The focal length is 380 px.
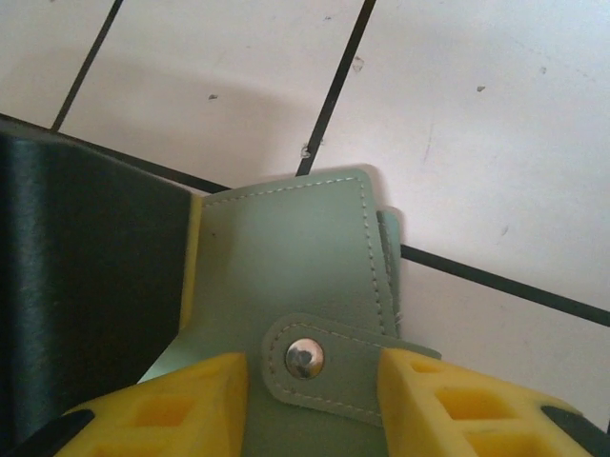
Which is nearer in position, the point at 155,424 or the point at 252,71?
the point at 155,424

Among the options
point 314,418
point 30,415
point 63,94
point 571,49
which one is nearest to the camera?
point 30,415

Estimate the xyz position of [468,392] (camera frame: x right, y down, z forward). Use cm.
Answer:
(3.1, 3.0, 7.0)

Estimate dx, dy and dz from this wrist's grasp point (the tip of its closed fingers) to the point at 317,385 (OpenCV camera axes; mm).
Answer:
(1, 4, 2)

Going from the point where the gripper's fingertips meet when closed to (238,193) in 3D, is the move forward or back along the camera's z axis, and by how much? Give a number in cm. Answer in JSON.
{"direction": "forward", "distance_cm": 2.2}

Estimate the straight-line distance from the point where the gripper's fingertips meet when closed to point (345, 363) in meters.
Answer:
0.009

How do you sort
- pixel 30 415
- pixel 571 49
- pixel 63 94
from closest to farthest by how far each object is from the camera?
pixel 30 415, pixel 571 49, pixel 63 94

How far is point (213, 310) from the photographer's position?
10.7 centimetres

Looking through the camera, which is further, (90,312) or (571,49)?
(571,49)

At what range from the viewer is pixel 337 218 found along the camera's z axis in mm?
109

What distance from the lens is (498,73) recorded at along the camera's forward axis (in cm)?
11.7

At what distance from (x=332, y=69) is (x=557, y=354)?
0.357 feet

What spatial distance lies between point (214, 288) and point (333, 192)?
0.145 feet

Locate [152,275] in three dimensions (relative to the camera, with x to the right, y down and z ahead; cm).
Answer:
(-3.0, 0.9, 7.4)

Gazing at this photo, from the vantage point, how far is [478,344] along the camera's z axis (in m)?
0.10

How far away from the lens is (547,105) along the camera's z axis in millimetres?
112

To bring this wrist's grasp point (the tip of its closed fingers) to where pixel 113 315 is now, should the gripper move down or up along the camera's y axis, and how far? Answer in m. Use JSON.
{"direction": "up", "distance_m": 0.020}

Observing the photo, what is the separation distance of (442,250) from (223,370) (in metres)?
0.07

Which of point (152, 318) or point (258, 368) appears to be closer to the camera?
point (152, 318)

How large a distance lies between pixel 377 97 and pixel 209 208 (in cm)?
6.5

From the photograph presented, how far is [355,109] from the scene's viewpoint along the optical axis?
123 mm

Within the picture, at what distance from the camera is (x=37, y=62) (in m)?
0.15

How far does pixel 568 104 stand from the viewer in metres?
0.11

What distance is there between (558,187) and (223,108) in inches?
4.28

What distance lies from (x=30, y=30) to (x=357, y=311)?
0.579ft

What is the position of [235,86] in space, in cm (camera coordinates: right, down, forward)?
(-2.4, -5.2, 13.3)

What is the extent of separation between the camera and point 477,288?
0.10m
